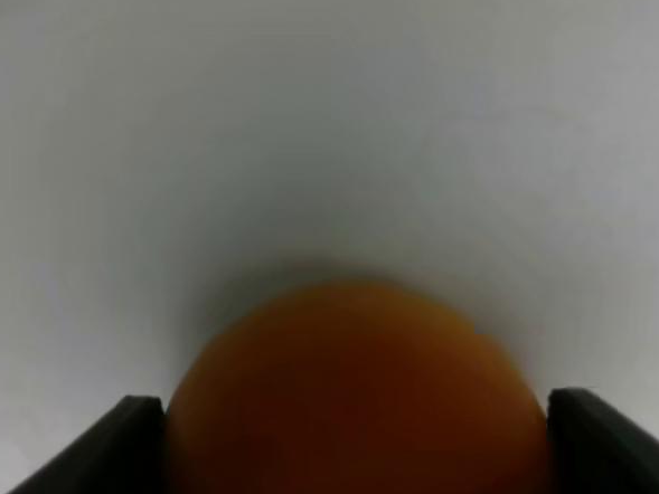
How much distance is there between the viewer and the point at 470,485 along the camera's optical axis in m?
0.088

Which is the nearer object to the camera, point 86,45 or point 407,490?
point 407,490

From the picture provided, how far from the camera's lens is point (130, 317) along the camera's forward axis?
122 millimetres

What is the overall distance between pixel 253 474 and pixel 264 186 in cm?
4.8

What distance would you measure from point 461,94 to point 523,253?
0.029m

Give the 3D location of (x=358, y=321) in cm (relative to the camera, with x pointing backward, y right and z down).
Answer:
(-10.0, 0.4, 1.1)

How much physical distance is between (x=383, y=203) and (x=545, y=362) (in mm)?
41

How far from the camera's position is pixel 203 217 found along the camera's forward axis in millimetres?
117

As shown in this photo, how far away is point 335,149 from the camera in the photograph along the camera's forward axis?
0.113 metres

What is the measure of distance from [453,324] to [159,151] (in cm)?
5.7

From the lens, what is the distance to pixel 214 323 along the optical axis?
0.393 feet

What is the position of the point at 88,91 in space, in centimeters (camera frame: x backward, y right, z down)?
(-11.2, -3.9, -2.5)

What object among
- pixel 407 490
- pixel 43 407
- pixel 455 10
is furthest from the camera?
pixel 43 407

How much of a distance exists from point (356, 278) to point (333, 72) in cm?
3.5

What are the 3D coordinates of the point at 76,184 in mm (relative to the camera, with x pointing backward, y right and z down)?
(-116, -43, -11)

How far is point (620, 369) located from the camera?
122mm

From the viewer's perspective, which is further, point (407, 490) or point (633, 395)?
point (633, 395)

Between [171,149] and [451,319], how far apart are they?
54 millimetres

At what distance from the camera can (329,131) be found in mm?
113

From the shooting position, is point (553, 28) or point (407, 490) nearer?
point (407, 490)

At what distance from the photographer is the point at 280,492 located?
0.280 ft

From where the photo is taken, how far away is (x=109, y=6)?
0.108m

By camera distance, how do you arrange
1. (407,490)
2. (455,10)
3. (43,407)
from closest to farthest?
1. (407,490)
2. (455,10)
3. (43,407)
